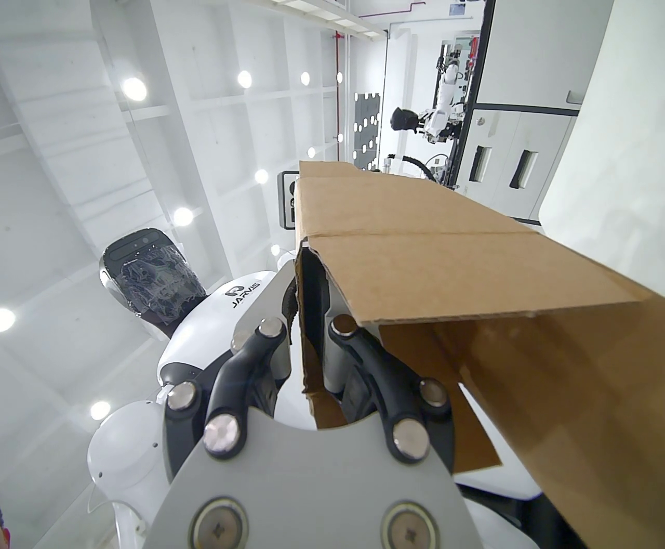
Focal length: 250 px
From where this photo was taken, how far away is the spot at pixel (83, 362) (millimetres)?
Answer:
approximately 2794 millimetres
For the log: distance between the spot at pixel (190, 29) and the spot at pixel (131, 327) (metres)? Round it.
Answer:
approximately 4.15 metres
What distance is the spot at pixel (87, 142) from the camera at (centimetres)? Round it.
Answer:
approximately 230 centimetres
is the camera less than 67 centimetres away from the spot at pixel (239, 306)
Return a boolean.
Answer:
true
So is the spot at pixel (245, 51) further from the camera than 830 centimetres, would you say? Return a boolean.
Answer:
false
